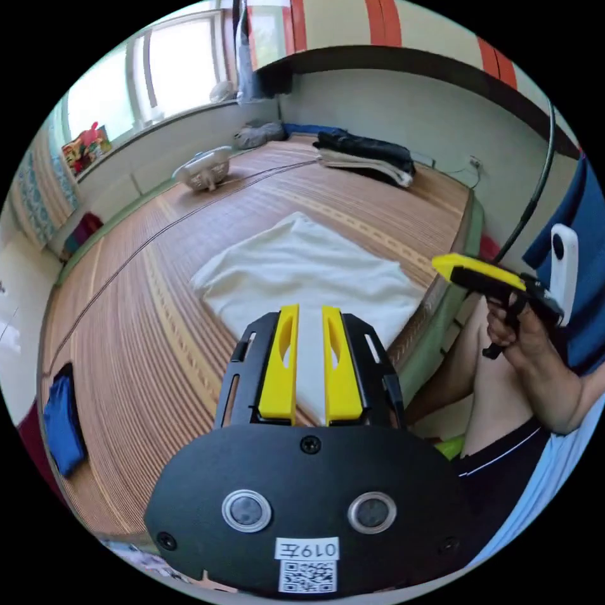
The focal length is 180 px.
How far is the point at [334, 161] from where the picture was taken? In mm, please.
1074 mm
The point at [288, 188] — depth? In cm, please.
91.3 cm
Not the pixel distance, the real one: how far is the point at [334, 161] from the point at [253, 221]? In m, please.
0.885 m
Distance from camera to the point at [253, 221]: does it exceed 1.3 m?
no
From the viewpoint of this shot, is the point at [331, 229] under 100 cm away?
yes
